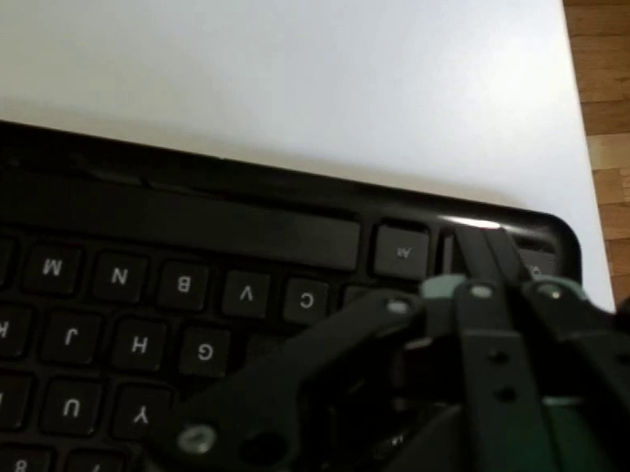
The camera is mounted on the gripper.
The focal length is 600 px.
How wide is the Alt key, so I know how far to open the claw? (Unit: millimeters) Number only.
18
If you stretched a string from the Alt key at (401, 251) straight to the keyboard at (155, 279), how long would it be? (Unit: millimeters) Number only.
80
